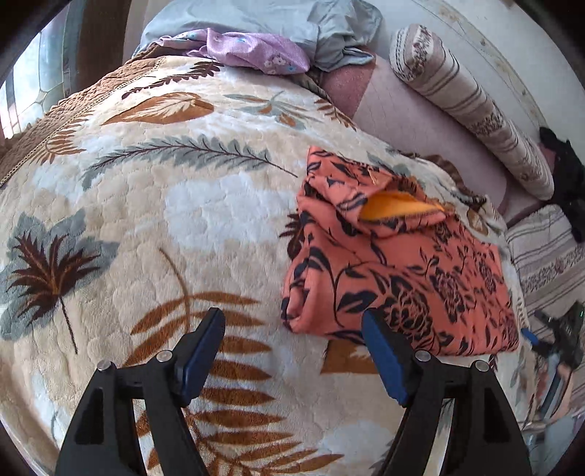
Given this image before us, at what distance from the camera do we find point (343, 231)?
199 mm

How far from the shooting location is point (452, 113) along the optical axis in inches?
14.96

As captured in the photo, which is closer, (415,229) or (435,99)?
(415,229)

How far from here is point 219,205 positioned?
19.2 centimetres

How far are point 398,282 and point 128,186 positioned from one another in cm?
25.8

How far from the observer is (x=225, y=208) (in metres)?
0.19

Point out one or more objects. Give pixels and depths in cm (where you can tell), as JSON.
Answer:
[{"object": "striped bolster", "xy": [471, 106]}, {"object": "leaf-patterned fleece blanket", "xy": [146, 219], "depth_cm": 15.5}, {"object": "striped cushion", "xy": [548, 264]}, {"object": "lilac cloth", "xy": [248, 51]}, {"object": "black cloth", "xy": [566, 171]}]

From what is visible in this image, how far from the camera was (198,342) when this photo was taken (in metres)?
0.08

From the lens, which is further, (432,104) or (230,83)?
(432,104)

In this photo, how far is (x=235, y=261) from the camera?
0.17 metres

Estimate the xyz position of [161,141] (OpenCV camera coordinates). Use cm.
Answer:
(-15.3, -12.9, 20.7)

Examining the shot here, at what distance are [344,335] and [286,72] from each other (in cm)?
48.5

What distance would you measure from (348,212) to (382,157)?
0.896 ft

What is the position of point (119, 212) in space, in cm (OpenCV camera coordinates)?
(-14.7, -3.4, 14.8)

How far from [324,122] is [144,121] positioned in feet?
1.03

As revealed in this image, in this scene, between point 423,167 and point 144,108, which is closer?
point 144,108

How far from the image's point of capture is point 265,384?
0.13 metres

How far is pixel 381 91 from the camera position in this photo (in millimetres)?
405
